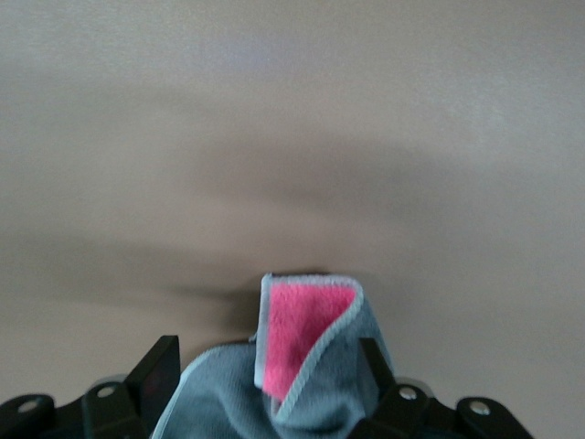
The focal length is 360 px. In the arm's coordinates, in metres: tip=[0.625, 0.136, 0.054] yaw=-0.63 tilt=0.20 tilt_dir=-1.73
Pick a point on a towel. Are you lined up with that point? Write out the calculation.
Towel: at (302, 366)
Where the gripper would land: (268, 309)
Gap right in the image ~ 0.016 m
Gap up in the image ~ -0.020 m
Image right, in the arm's axes = (cos(yaw), sin(yaw)) = (cos(-0.63), sin(-0.63)) = (0.808, -0.589)
Image up, in the arm's axes = (-sin(yaw), cos(yaw)) = (0.589, 0.808)
Move = gap right * image right + gap up * image up = 0.016 * (0.808, -0.589) + (-0.020) * (0.589, 0.808) = (0.001, -0.026) m
Target = tip + move = (0.625, 0.136) + (0.001, -0.026) = (0.626, 0.110) m
Distance to move = sqrt(0.001**2 + (-0.026)**2) = 0.026 m
Lined up (within 0.02 m)? 0.026 >= 0.02, so no
